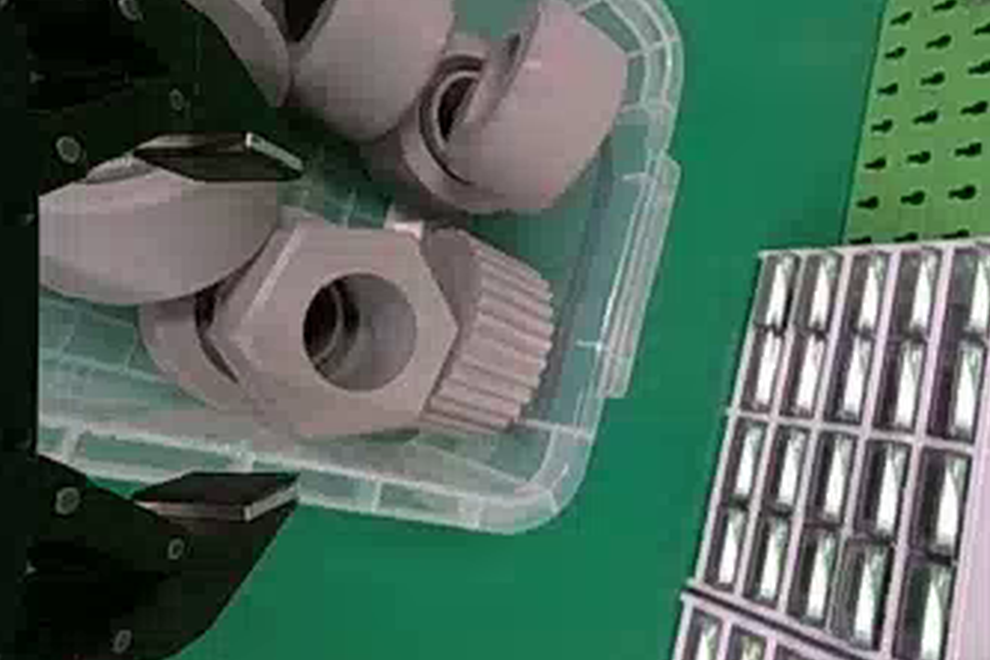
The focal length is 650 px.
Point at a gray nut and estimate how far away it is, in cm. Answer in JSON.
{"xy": [331, 390], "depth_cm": 26.0}
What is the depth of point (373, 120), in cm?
30.2
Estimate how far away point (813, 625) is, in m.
0.50
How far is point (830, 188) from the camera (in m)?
0.74
